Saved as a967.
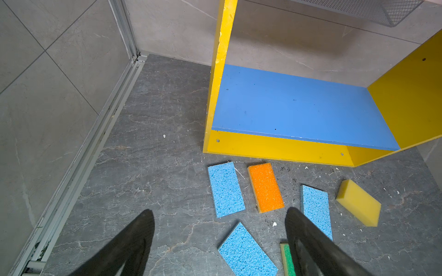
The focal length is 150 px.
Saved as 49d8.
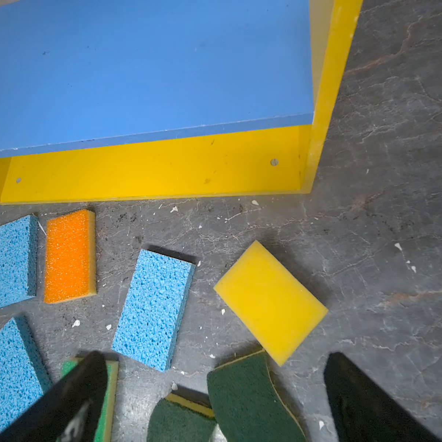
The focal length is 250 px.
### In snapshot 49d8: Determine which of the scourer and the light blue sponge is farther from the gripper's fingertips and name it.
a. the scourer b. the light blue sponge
b

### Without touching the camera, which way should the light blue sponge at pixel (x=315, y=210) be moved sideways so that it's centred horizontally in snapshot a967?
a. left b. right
a

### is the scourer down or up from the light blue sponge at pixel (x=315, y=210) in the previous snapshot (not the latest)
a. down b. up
a

